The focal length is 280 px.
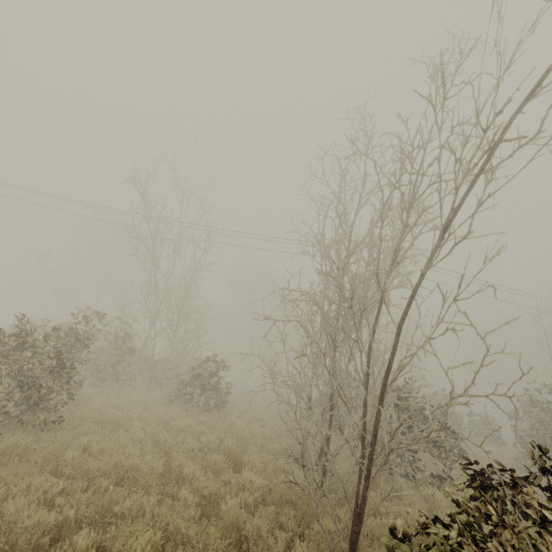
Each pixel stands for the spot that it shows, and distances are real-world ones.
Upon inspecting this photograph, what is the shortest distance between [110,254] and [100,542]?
34876 mm

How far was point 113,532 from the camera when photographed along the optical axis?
385cm

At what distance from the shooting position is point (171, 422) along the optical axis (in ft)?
32.5

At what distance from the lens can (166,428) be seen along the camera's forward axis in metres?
9.97

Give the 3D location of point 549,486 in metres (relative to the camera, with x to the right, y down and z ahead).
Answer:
(2.53, 1.94, 2.55)

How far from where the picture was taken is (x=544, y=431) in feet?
43.7

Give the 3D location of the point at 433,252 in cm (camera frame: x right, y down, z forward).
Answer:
(228, -34, 400)

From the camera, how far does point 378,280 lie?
4.37m

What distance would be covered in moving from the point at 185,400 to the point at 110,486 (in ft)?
28.7

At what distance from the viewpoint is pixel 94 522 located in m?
4.59

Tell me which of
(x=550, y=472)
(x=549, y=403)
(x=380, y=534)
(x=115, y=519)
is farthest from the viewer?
(x=549, y=403)

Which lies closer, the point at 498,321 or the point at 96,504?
the point at 96,504

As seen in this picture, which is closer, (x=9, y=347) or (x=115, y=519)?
(x=115, y=519)

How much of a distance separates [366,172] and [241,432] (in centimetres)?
1015

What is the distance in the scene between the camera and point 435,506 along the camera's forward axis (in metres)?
7.10

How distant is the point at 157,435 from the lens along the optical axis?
814cm

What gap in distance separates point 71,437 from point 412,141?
10.2 metres

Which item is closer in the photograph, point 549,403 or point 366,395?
point 366,395

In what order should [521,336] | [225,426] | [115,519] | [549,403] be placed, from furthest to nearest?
[521,336], [549,403], [225,426], [115,519]
